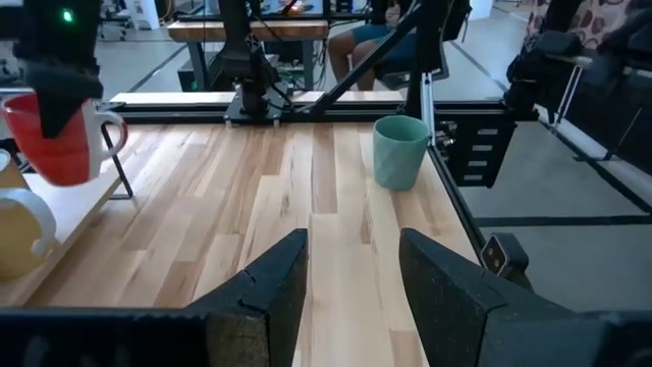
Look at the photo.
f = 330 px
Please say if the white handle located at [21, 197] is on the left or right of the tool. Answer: left
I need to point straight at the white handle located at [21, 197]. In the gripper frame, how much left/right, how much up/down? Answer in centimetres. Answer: 30 left, then 6 down
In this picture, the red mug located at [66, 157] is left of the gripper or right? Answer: left
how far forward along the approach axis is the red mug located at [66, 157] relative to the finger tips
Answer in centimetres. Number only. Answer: 28
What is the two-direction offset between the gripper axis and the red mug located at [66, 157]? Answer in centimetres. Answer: 33 left, then 5 down
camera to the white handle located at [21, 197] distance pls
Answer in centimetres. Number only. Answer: 31
